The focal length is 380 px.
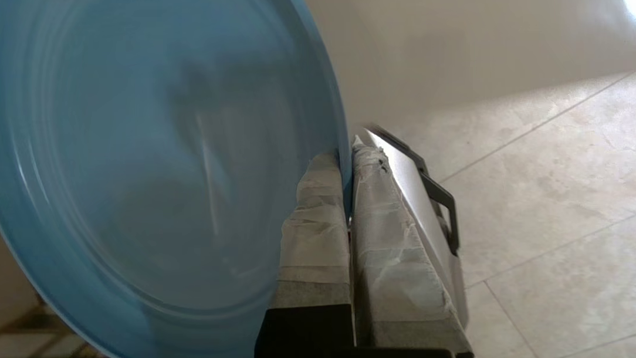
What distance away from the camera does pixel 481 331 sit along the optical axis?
52.73 inches

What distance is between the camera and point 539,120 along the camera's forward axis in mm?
1048

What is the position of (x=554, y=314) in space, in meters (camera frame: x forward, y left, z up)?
(1.227, -0.774, -0.444)

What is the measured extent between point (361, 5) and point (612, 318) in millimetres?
1259

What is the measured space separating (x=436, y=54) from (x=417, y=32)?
0.203 feet

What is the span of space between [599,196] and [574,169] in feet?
0.352

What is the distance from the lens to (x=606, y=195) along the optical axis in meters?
1.054

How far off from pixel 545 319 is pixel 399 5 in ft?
3.885

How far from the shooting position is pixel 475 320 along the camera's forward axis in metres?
1.330

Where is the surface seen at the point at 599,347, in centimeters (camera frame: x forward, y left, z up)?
(121.7, -91.5, -54.6)

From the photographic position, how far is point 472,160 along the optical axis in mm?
1142

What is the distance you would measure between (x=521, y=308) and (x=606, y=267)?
0.286 m

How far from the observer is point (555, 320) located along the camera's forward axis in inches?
48.58

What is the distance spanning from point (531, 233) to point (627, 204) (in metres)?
0.253

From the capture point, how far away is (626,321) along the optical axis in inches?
45.59

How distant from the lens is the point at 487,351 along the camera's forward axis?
53.71 inches

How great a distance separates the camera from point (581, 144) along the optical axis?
3.390ft

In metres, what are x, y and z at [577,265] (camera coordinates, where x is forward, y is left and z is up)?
(1.146, -0.791, -0.264)
